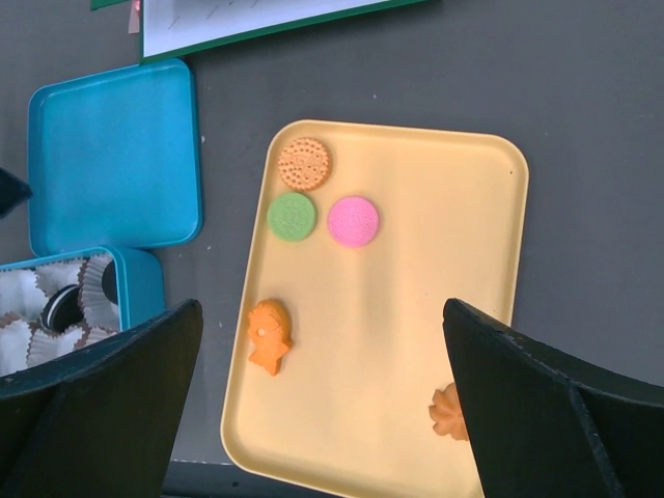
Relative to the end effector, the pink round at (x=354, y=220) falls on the right.
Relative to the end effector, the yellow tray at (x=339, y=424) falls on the right.
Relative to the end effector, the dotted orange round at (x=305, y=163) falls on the left.
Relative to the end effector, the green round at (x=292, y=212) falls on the left.
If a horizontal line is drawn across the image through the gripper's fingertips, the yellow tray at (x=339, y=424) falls below it.
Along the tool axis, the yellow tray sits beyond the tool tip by 2.7 cm.
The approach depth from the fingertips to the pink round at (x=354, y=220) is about 16.6 cm.
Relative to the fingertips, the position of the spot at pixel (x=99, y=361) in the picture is lower.
